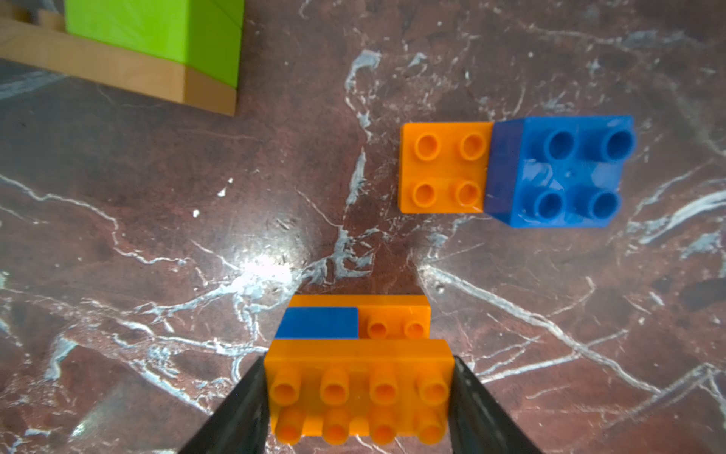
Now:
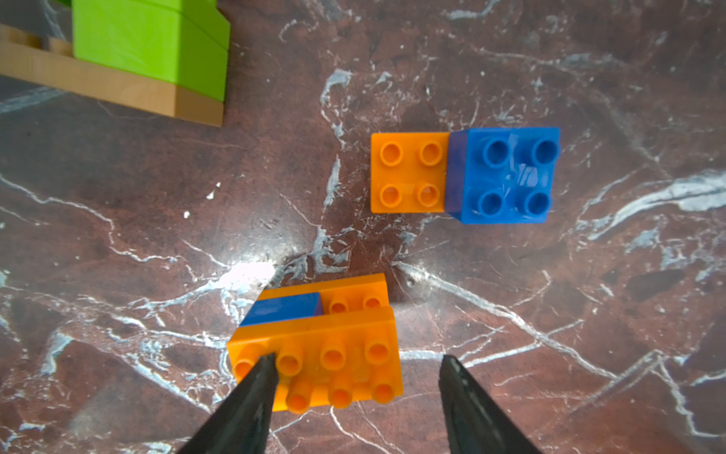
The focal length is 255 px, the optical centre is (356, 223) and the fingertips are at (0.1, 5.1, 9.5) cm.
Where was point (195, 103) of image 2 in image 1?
[205, 88]
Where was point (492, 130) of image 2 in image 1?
[552, 119]
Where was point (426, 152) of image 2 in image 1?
[467, 145]
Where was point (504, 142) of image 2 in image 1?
[570, 133]
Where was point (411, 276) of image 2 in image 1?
[441, 282]
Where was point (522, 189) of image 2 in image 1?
[584, 188]
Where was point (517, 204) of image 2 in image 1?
[577, 206]
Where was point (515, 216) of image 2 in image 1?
[575, 219]
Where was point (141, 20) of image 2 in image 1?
out of view
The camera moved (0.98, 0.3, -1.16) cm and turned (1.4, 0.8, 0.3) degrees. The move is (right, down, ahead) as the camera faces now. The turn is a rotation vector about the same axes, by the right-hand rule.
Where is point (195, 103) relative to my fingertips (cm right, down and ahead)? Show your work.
In image 1: (205, 88)
Lens distortion: small
With the camera's turn undone = (205, 88) rotated by (-1.4, -0.8, -0.3) degrees = (201, 96)
Parallax in y = 96 - 103 = -7 px, too small to triangulate
Depth by eye: about 9.2 cm
Right of the camera: about -5.8 cm
Down from the camera: about -4.0 cm
From the fingertips = (right, down, depth) - fingertips = (-5.8, -4.0, 9.2) - (0.1, 5.1, 9.5) = (-5.9, -9.1, -0.3) cm
Would the fingertips close on that exact spot? no
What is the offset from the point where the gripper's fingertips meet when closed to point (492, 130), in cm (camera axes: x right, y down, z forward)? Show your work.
In image 1: (552, 119)
Lens distortion: small
With the camera's turn undone = (552, 119) rotated by (-1.4, -0.8, -0.3) degrees = (544, 126)
Parallax in x = 544 - 492 = 52 px
Pixels from centre = 544 - 356 = 188 px
Depth = (focal length * move right - pixels from centre * move ahead) / parallax = (255 * 0.98 - 188 * (-1.16)) / 52 = (249.9 - (-218.08)) / 52 = 467.98 / 52 = 9.0 cm
Right of the camera: about 4.8 cm
Down from the camera: about -3.1 cm
From the fingertips = (right, down, depth) - fingertips = (4.8, -3.1, 9.0) - (0.1, 5.1, 9.5) = (4.7, -8.2, -0.5) cm
Would the fingertips close on that exact spot? no
